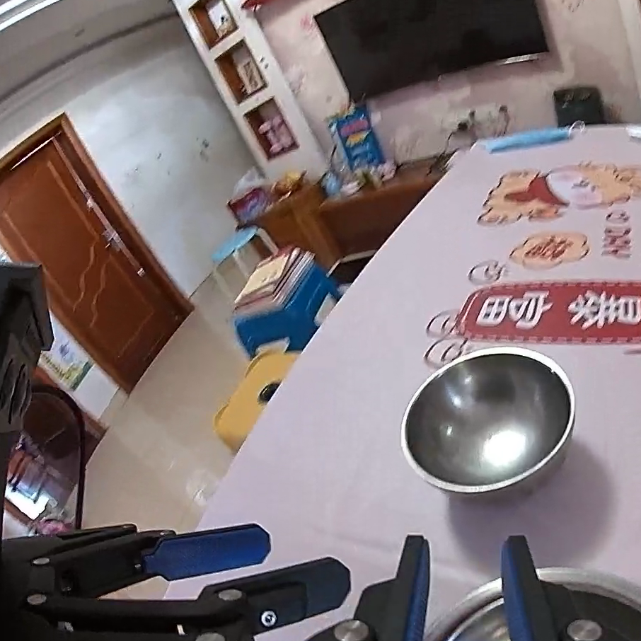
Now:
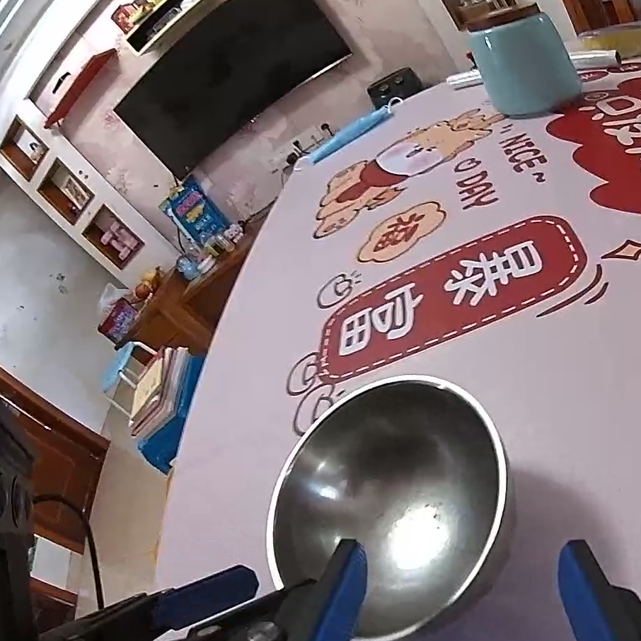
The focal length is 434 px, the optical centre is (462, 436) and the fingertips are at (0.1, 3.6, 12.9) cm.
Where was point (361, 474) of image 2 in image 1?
[480, 398]
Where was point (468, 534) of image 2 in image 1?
[528, 458]
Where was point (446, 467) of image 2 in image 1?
[536, 417]
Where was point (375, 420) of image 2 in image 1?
[505, 370]
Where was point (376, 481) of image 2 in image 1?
[488, 405]
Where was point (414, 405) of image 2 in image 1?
[532, 372]
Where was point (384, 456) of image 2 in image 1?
[501, 394]
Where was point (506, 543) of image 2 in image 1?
[548, 474]
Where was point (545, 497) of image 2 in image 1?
[584, 461]
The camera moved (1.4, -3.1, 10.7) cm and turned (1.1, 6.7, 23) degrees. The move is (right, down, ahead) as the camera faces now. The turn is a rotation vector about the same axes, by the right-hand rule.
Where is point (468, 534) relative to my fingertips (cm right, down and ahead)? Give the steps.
Same point in image 1: (528, 458)
Lens distortion: small
Without the rotation = (528, 458) rotated by (-1.1, -6.7, -23) degrees = (483, 449)
Disparity in y = 449 - 534 = -85 px
Pixels from centre = 449 - 436 = 13 px
Depth = (focal length × move down - pixels from centre × move ahead) / disparity = (434 × (-3.1) - 13 × 10.7) / (-85) = (-1345.4 - 139.1) / (-85) = -1484.5 / (-85) = 17.5 cm
Right of the camera = (x - centre x) × depth / focal length = (468 - 462) × 17.5 / 434 = 0.2 cm
Down from the camera = (y - centre y) × depth / focal length = (534 - 436) × 17.5 / 434 = 4.0 cm
From the fingertips = (right, down, depth) - fingertips = (0.2, 4.0, 17.5) - (0.1, 3.6, 12.9) = (0.1, 0.4, 4.6) cm
Is that point where the fingertips would close? no
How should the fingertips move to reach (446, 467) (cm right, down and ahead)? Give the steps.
Same point in image 1: (536, 417)
Lens distortion: small
Without the rotation = (536, 417) rotated by (-1.1, -6.7, -23) degrees = (474, 408)
Disparity in y = 408 - 467 = -59 px
Pixels from centre = 408 - 436 = -28 px
Depth = (focal length × move down - pixels from centre × move ahead) / disparity = (434 × (-3.1) - (-28) × 10.7) / (-59) = (-1345.4 - (-299.6)) / (-59) = -1045.8 / (-59) = 17.7 cm
Right of the camera = (x - centre x) × depth / focal length = (446 - 462) × 17.7 / 434 = -0.7 cm
Down from the camera = (y - centre y) × depth / focal length = (467 - 436) × 17.7 / 434 = 1.3 cm
From the fingertips = (right, down, depth) - fingertips = (-0.7, 1.3, 17.7) - (0.1, 3.6, 12.9) = (-0.8, -2.3, 4.8) cm
Is that point where the fingertips would close? no
